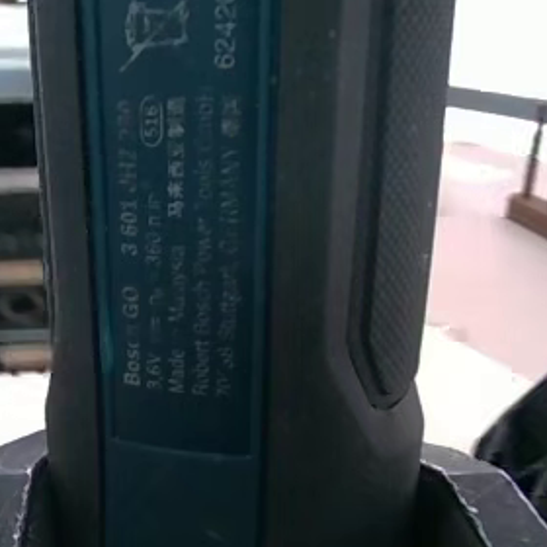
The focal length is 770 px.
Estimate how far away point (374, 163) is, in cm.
6.1
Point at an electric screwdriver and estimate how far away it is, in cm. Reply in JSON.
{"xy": [243, 59], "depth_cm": 5.7}
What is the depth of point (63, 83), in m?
0.062
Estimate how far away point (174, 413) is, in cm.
6.5
